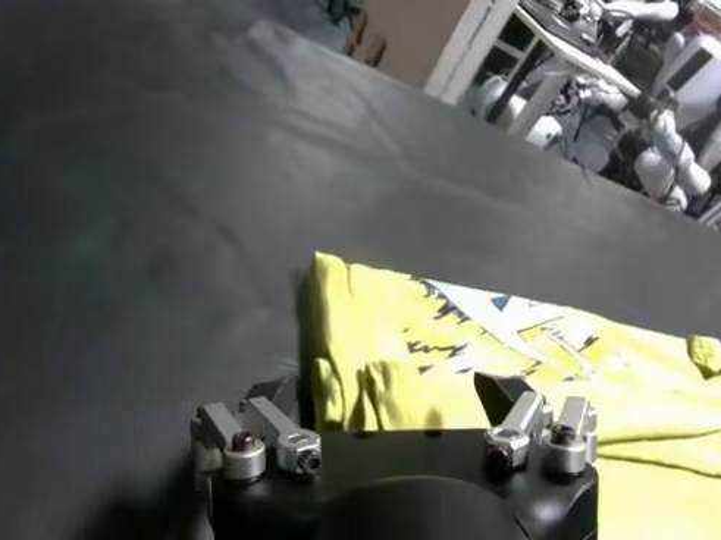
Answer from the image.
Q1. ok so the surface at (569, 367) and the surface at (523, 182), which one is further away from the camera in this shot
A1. surface at (523, 182)

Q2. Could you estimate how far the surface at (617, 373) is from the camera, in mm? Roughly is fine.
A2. 342

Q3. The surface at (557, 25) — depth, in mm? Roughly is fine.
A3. 1477

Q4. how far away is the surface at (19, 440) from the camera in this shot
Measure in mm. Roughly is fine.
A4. 167

